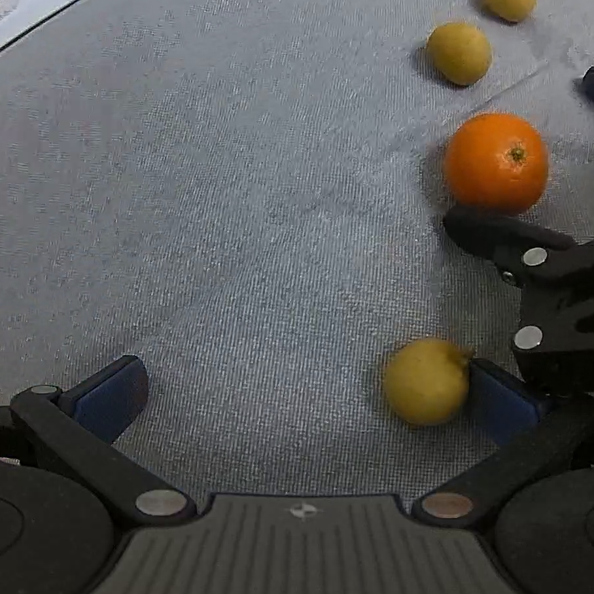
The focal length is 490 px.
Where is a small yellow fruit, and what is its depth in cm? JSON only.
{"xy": [424, 377], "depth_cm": 12.1}
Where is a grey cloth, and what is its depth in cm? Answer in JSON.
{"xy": [199, 173], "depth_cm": 16.8}
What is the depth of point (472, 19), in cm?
19.4
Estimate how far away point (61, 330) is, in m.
0.146
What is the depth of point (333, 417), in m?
0.132
